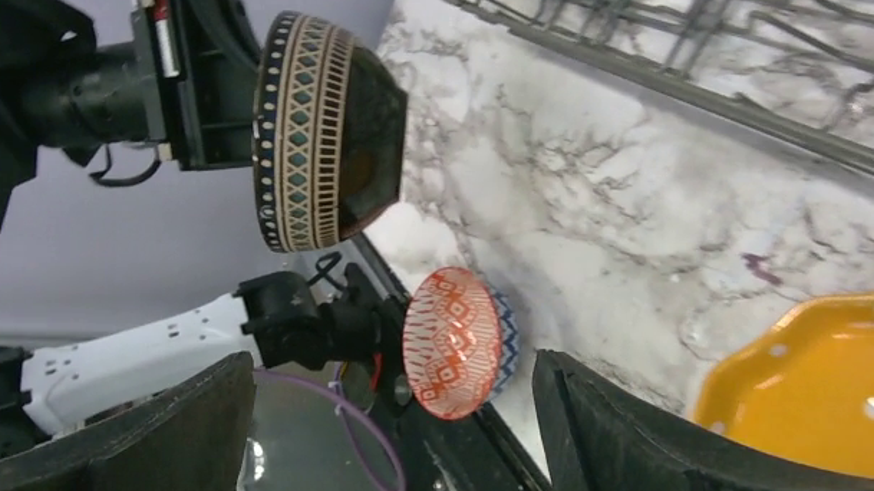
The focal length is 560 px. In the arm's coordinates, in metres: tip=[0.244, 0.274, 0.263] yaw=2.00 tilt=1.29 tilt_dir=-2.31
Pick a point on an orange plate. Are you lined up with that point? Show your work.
Orange plate: pixel (792, 396)
Spot straight below the gripper: (740, 380)
Offset right in the image ≈ 0.016 m
Offset up in the image ≈ -0.007 m
Image right, in the arm's axes = (cos(yaw), sin(yaw)) = (cos(2.00), sin(2.00)) = (-0.416, 0.909)
Image up, in the arm's axes = (-sin(yaw), cos(yaw)) = (-0.909, -0.416)
Move = offset right * image right + offset up * image up = 0.016 * (-0.416, 0.909) + (-0.007) * (-0.909, -0.416) = (0.000, 0.017) m
New position = tip + move = (0.244, 0.274) + (0.000, 0.017) = (0.244, 0.291) m
Distance to move = sqrt(0.000^2 + 0.017^2) = 0.017 m
Lined up (within 0.02 m)? 0.017 < 0.02, so yes
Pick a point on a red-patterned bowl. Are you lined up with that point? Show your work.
Red-patterned bowl: pixel (451, 332)
Spot straight below the gripper: (740, 380)
Offset right in the image ≈ -0.254 m
Offset up in the image ≈ 0.057 m
Image right, in the arm's axes = (cos(yaw), sin(yaw)) = (cos(2.00), sin(2.00)) = (-0.416, 0.909)
Image up, in the arm's axes = (-sin(yaw), cos(yaw)) = (-0.909, -0.416)
Move = offset right * image right + offset up * image up = -0.254 * (-0.416, 0.909) + 0.057 * (-0.909, -0.416) = (0.054, -0.255) m
New position = tip + move = (0.244, 0.274) + (0.054, -0.255) = (0.298, 0.019) m
Distance to move = sqrt(0.054^2 + (-0.255)^2) = 0.261 m
Lined up (within 0.02 m)? 0.261 >= 0.02, so no
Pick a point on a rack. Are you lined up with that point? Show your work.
Rack: pixel (719, 27)
Spot straight below the gripper: (740, 380)
Offset right in the image ≈ -0.005 m
Offset up in the image ≈ 0.209 m
Image right, in the arm's axes = (cos(yaw), sin(yaw)) = (cos(2.00), sin(2.00)) = (-0.416, 0.909)
Image up, in the arm's axes = (-sin(yaw), cos(yaw)) = (-0.909, -0.416)
Move = offset right * image right + offset up * image up = -0.005 * (-0.416, 0.909) + 0.209 * (-0.909, -0.416) = (-0.188, -0.091) m
New position = tip + move = (0.244, 0.274) + (-0.188, -0.091) = (0.056, 0.183) m
Distance to move = sqrt((-0.188)^2 + (-0.091)^2) = 0.209 m
Lined up (within 0.02 m)? 0.209 >= 0.02, so no
